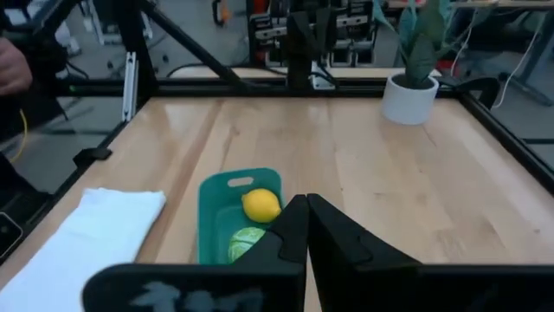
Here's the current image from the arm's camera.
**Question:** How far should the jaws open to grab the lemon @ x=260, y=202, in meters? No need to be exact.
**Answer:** Approximately 0.04 m.

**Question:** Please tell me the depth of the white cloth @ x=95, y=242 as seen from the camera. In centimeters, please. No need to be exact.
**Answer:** Approximately 34 cm.

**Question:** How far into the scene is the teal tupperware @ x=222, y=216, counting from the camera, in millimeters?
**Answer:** Approximately 378 mm.

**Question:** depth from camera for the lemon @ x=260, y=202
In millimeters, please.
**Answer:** Approximately 350 mm.

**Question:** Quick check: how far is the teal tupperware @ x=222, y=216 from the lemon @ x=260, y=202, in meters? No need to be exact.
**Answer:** Approximately 0.07 m.

